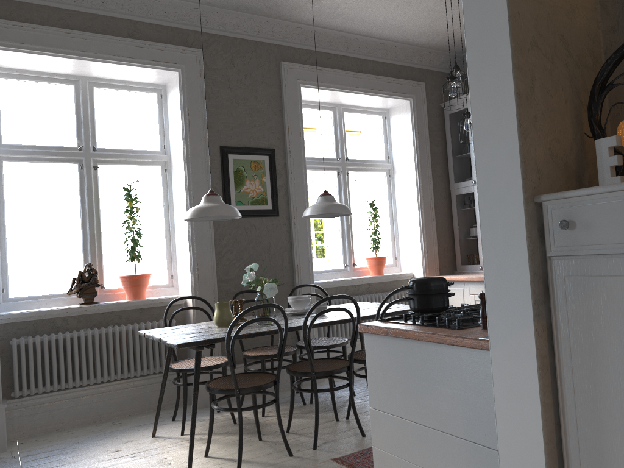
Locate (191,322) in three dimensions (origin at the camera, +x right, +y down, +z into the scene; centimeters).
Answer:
(-119, 73, 445)

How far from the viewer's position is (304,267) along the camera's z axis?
497cm

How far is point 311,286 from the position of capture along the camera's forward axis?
4813 millimetres

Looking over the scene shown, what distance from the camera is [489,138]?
1.64m

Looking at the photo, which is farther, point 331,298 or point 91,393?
point 91,393

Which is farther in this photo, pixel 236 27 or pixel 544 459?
pixel 236 27

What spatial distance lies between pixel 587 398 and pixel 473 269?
4.36 meters

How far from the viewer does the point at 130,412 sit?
428 centimetres

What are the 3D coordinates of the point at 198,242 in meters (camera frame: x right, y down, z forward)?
(-1.12, 0.07, 4.45)

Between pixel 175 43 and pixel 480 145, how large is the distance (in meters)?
3.58

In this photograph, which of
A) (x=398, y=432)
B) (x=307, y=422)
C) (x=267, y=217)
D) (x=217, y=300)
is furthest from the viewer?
(x=267, y=217)

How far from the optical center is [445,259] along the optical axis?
5.96 m

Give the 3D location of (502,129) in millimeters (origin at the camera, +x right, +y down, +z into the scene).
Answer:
(496, -310, 1602)

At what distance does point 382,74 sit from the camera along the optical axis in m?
5.66

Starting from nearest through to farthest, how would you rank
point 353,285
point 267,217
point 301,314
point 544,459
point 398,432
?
1. point 544,459
2. point 398,432
3. point 301,314
4. point 267,217
5. point 353,285

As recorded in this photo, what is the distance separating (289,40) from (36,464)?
12.9ft

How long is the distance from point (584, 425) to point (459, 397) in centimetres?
47

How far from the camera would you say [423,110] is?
5.89 m

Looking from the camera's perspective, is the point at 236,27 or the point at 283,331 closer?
the point at 283,331

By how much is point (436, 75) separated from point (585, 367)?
512cm

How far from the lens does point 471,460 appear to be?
1.83m

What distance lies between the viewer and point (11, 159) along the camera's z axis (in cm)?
414

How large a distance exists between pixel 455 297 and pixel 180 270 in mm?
2648
